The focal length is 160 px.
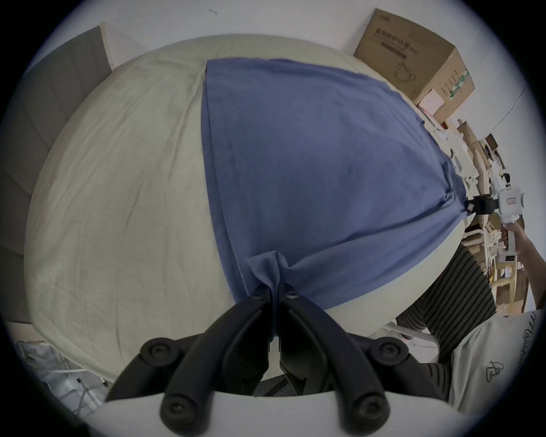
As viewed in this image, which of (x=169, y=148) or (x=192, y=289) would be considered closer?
(x=192, y=289)

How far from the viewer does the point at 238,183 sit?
14.1cm

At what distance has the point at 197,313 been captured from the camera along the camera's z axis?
100 mm

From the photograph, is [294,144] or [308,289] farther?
[294,144]

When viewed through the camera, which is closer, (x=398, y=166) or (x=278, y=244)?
(x=278, y=244)

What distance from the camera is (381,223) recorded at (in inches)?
6.18

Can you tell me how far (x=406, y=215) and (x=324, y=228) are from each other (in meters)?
0.134

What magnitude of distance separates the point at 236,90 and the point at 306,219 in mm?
217

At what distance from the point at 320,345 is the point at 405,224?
195 mm

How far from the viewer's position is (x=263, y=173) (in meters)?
0.149

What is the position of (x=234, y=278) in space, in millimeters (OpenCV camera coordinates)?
(-29, 44, 112)

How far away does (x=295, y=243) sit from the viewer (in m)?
0.135

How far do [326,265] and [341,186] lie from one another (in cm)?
8.4

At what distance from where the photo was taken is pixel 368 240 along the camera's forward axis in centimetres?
14.5

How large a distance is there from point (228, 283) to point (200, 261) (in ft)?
0.089

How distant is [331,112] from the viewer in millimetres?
202

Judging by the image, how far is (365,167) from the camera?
0.175m

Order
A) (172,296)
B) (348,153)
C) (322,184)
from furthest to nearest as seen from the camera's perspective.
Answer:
(348,153)
(322,184)
(172,296)

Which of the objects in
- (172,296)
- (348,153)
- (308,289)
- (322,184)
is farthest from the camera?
(348,153)

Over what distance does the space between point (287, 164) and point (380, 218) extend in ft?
0.394

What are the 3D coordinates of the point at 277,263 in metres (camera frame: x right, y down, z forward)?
(0.004, 0.035, 0.123)

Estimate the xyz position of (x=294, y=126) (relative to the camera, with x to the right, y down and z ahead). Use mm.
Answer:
(26, -114, 176)

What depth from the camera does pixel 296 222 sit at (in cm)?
14.0
